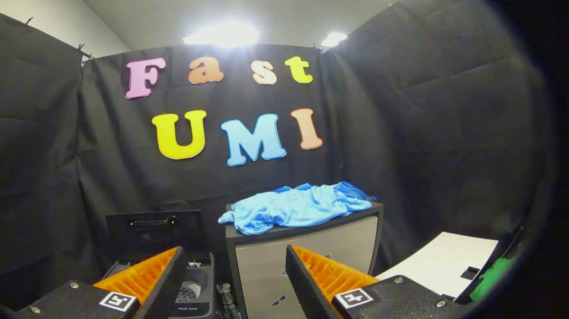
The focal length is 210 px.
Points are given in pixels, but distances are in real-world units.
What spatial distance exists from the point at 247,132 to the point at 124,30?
8.940ft

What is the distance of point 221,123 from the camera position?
47.61 inches

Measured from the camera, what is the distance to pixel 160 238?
22.94 inches

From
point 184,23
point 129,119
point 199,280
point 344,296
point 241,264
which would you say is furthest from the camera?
point 184,23

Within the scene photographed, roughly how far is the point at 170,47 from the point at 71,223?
1445 millimetres

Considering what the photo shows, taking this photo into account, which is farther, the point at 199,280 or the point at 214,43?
the point at 214,43

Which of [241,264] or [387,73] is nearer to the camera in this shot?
[241,264]

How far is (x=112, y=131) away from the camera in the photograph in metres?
0.907

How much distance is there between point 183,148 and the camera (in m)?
1.107

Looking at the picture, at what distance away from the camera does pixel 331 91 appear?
1493mm

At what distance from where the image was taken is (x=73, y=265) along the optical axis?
479 millimetres

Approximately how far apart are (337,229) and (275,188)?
82.9cm

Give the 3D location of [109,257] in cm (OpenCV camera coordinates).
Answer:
(-91.2, 63.9, 74.8)

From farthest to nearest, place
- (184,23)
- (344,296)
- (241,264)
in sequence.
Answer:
(184,23)
(241,264)
(344,296)

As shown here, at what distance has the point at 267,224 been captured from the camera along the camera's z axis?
16.83 inches

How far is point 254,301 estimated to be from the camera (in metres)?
0.416

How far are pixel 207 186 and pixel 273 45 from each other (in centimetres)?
131.1

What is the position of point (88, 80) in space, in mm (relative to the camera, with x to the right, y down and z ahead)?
(-1202, -612, 833)

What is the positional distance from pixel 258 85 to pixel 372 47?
853 mm

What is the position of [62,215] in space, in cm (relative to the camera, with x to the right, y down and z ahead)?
(-100.0, 31.2, 53.9)

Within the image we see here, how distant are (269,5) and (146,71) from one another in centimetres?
211.3

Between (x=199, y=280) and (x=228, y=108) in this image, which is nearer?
(x=199, y=280)

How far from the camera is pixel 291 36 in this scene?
2.852 m
